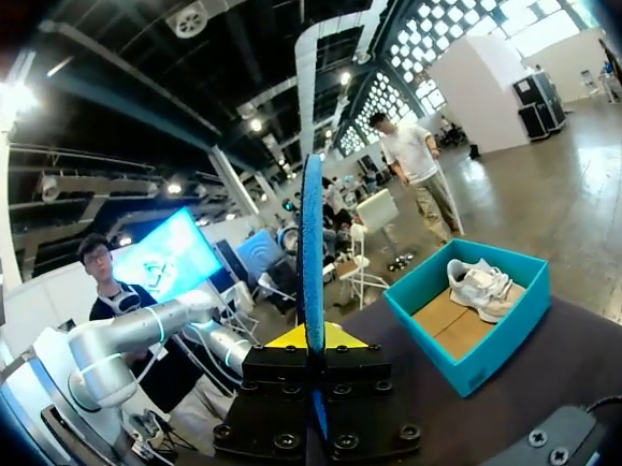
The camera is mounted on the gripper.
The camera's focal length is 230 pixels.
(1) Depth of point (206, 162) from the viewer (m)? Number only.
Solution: 6.25
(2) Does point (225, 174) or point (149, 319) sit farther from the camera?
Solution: point (225, 174)
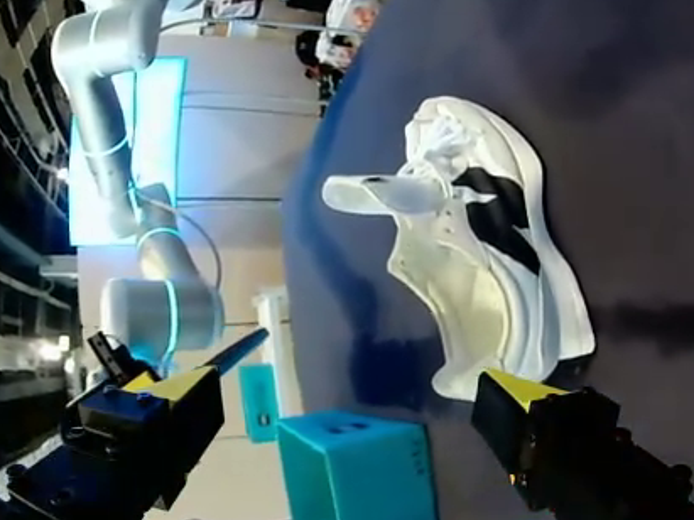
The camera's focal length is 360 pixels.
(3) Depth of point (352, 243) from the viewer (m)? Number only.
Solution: 0.64
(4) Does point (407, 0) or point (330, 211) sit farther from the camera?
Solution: point (330, 211)
